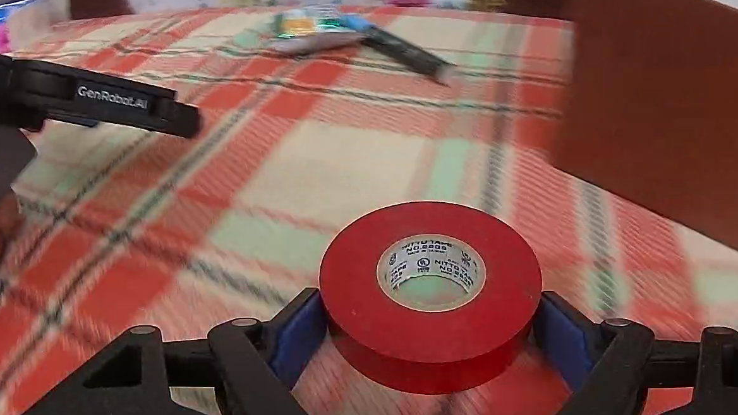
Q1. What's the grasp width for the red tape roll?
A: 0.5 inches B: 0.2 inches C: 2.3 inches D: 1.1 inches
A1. C

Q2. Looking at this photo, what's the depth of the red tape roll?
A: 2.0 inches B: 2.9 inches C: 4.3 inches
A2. C

